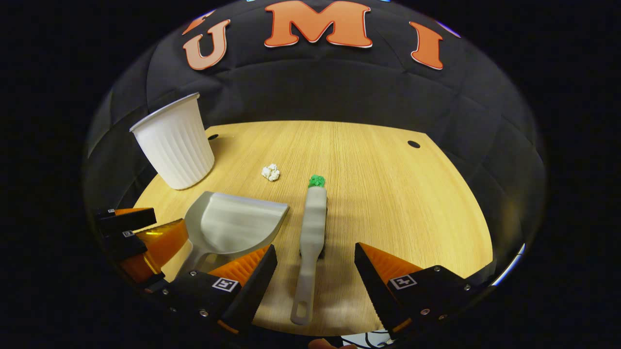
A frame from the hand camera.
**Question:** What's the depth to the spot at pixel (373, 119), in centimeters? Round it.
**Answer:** 48 centimeters

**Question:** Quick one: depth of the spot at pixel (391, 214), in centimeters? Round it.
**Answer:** 24 centimeters

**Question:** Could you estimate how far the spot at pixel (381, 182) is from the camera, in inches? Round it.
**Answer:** 12 inches

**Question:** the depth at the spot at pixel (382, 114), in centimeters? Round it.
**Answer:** 45 centimeters

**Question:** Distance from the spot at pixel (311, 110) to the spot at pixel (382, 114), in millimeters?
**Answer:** 250 millimeters

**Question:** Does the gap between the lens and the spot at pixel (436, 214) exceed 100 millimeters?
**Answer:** yes

